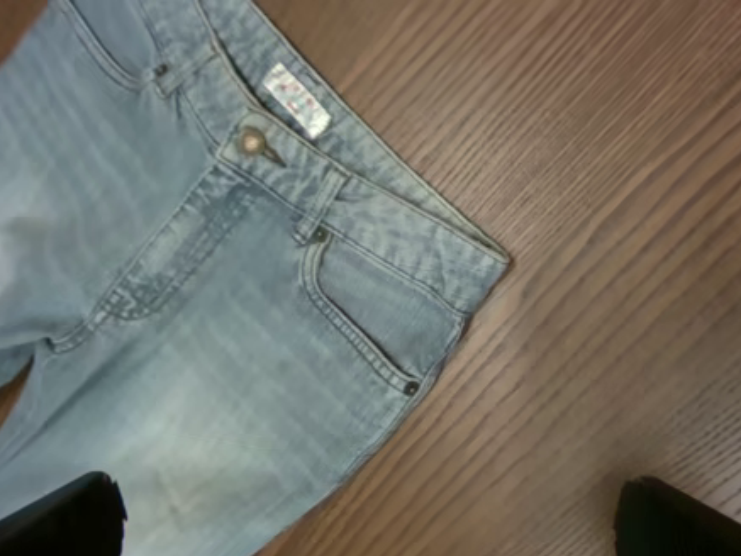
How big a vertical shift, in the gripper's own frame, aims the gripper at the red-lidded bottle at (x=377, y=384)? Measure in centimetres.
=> This image doesn't seem to have a red-lidded bottle in it.
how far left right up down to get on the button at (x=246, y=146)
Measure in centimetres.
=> 8.3 centimetres left / 1.4 centimetres up
